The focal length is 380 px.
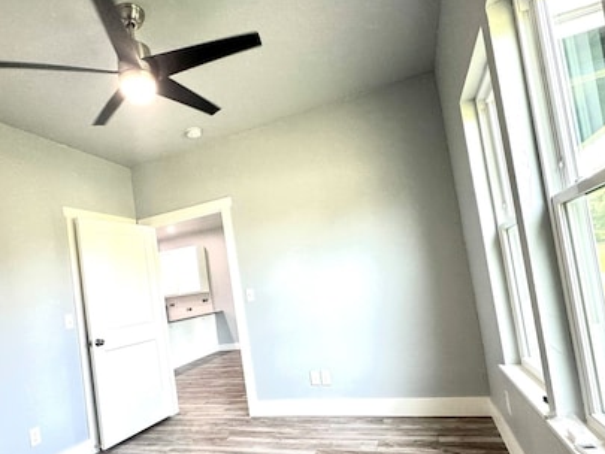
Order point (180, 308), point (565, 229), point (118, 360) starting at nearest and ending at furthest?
point (565, 229) < point (118, 360) < point (180, 308)

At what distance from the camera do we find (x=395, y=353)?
10.4ft

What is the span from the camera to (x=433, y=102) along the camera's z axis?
10.9ft

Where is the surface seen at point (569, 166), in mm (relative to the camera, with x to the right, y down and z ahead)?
(840, -179, 1396)

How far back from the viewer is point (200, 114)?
10.5 ft

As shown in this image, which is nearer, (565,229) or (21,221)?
(565,229)

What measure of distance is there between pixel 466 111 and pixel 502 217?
65cm

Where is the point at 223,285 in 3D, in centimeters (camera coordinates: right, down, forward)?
(-168, 124, 766)

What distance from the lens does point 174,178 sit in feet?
12.7

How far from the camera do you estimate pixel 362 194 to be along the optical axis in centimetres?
338

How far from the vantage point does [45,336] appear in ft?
8.63

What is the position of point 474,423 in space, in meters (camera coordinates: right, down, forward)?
(1.22, 1.44, 2.82)

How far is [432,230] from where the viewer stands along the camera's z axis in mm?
3198

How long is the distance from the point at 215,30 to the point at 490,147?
1676 millimetres

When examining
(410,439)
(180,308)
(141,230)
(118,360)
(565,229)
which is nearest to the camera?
(565,229)

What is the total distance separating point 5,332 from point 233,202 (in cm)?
214

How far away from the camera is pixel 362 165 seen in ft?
11.2

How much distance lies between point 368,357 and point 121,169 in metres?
3.07

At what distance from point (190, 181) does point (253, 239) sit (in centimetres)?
92

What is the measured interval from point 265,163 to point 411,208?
1.35 m

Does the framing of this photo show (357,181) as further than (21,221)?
Yes

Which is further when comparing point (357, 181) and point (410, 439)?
point (357, 181)

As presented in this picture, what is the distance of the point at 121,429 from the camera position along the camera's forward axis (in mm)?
2937
